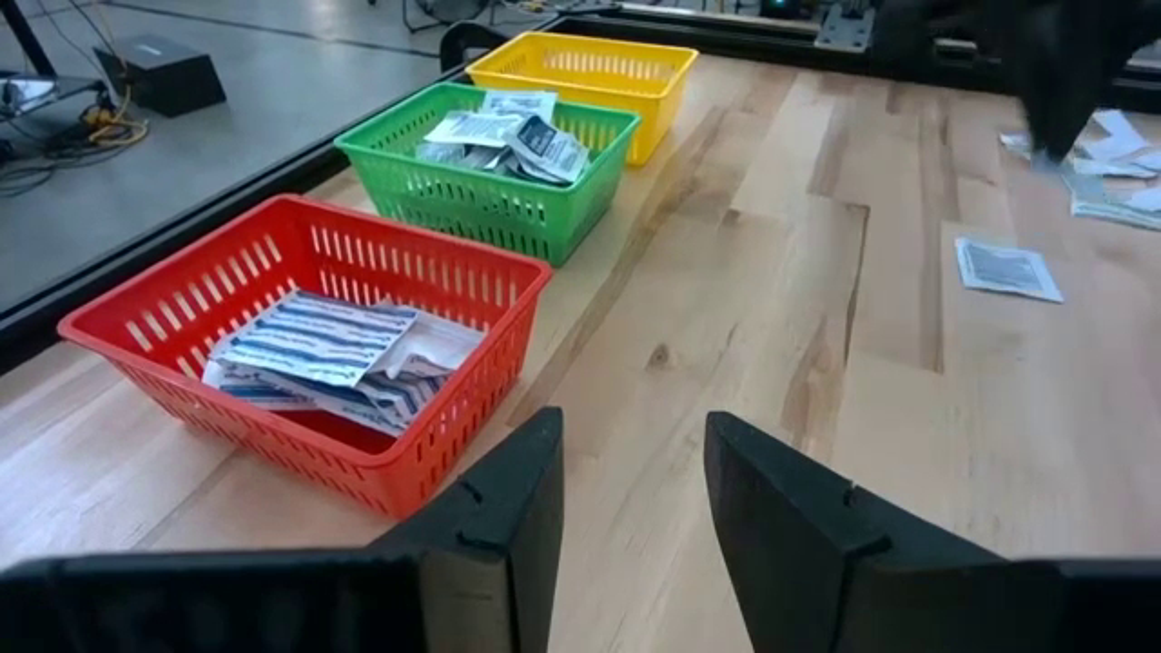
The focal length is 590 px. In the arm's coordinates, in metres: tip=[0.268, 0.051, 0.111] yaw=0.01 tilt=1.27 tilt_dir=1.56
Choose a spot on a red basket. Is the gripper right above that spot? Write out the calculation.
Red basket: pixel (309, 245)
Going straight down, the gripper lands: below the image
Error right in the image ~ -0.145 m
Error up in the image ~ 0.184 m
Image right, in the arm's axes = (cos(yaw), sin(yaw)) = (cos(0.01), sin(0.01)) = (1.000, 0.010)
Image up, in the arm's axes = (-sin(yaw), cos(yaw)) = (-0.010, 1.000)
Move = error right * image right + error up * image up = -0.145 * (1.000, 0.010) + 0.184 * (-0.010, 1.000) = (-0.147, 0.183) m
Goal = tip + move = (0.268, 0.051) + (-0.147, 0.183) = (0.121, 0.234) m
Length of the move = sqrt((-0.147)**2 + 0.183**2) = 0.235 m
Lined up (within 0.02 m)? 0.235 >= 0.02, so no
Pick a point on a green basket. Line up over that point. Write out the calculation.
Green basket: pixel (526, 216)
Going straight down, the gripper lands: below the image
Error right in the image ~ -0.039 m
Error up in the image ~ 0.212 m
Image right, in the arm's axes = (cos(yaw), sin(yaw)) = (cos(0.01), sin(0.01)) = (1.000, 0.010)
Image up, in the arm's axes = (-sin(yaw), cos(yaw)) = (-0.010, 1.000)
Move = error right * image right + error up * image up = -0.039 * (1.000, 0.010) + 0.212 * (-0.010, 1.000) = (-0.041, 0.212) m
Goal = tip + move = (0.268, 0.051) + (-0.041, 0.212) = (0.227, 0.263) m
Length of the move = sqrt((-0.041)**2 + 0.212**2) = 0.216 m
Lined up before the move (within 0.02 m)? 0.216 >= 0.02, so no
